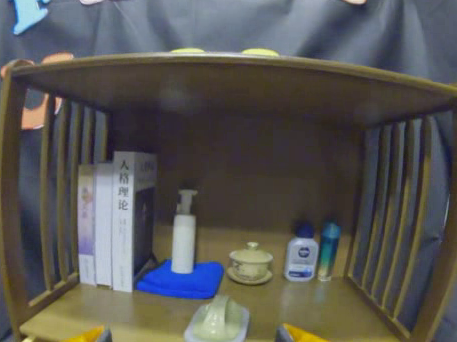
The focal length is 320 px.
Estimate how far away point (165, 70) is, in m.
0.327
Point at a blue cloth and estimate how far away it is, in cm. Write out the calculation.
Position in the image: (195, 285)
Opposite edges: (142, 278), (220, 281)
Size in pixels = √((220 - 142)² + (281 - 278)²) = 78 px
Physical size ≈ 14.2 cm
Depth = focal length × physical size / size in pixels = 320 × 14.2 / 78 = 58.3 cm
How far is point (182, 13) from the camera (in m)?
0.909
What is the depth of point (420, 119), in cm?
38.4
